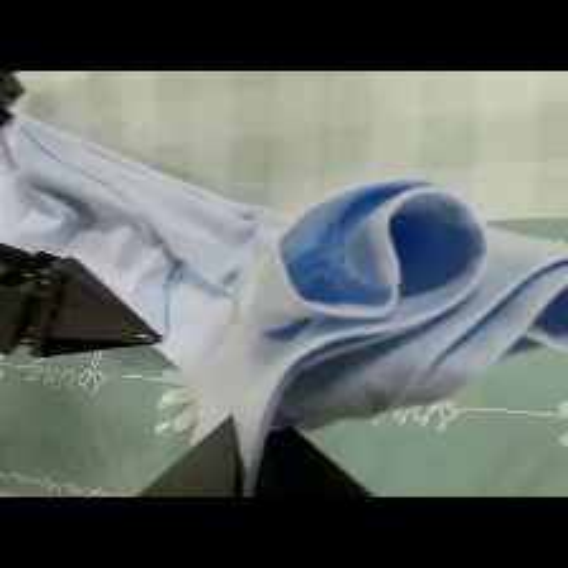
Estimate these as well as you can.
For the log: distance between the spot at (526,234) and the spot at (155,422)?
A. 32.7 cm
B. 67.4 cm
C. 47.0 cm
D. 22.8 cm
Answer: A. 32.7 cm
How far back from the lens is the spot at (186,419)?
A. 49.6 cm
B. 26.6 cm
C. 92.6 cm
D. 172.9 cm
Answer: A. 49.6 cm
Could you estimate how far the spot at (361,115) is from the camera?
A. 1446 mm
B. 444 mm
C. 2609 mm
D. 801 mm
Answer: B. 444 mm
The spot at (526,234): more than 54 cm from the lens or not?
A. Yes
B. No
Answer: B. No
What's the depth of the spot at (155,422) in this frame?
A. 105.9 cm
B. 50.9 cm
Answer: B. 50.9 cm
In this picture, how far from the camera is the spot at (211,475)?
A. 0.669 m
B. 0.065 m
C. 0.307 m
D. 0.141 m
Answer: D. 0.141 m
